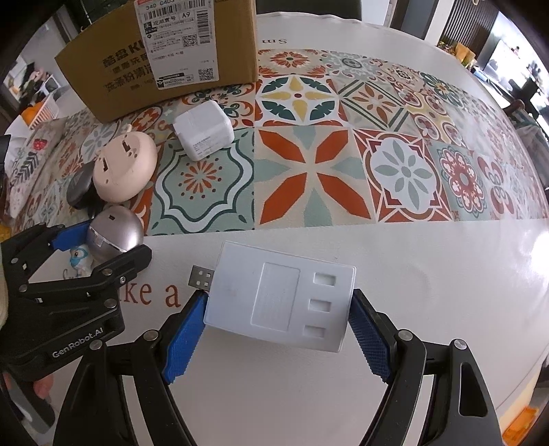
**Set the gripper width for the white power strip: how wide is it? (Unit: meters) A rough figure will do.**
0.05 m.

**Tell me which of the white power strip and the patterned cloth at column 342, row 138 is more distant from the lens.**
The patterned cloth.

